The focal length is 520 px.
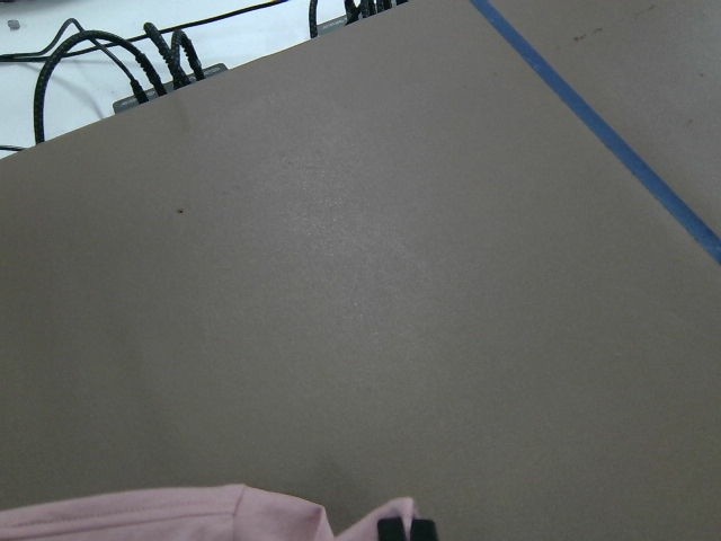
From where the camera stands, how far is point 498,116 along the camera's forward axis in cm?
28.7

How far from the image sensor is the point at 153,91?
41.2 cm

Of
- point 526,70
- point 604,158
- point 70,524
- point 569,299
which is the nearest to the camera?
point 70,524

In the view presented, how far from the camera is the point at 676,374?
0.720 feet

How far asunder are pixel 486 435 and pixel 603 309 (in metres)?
0.080

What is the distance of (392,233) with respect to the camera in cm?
25.3

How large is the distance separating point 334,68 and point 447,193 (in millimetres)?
108

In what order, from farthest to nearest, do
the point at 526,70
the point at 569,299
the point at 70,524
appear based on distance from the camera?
the point at 526,70 → the point at 569,299 → the point at 70,524

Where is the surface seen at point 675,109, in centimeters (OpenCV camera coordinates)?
(17.4, -8.8, 28.8)

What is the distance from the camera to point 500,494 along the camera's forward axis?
19.9 centimetres

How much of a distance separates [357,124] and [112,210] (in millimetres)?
135

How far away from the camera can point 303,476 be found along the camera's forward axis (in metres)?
0.203

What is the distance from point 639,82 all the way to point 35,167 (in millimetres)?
335

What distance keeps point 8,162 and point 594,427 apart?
0.312 meters

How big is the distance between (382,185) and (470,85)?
8.7 centimetres

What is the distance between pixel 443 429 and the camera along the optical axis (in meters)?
0.210

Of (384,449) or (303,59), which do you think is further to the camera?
(303,59)

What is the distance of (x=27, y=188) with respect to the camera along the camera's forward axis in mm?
266

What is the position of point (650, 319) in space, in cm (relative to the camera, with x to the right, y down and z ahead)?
(12.8, 2.3, 23.1)

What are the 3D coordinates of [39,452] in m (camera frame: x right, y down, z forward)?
(-0.128, 0.073, 0.207)

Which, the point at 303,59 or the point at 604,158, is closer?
the point at 604,158

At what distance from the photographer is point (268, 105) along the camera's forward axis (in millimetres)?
292
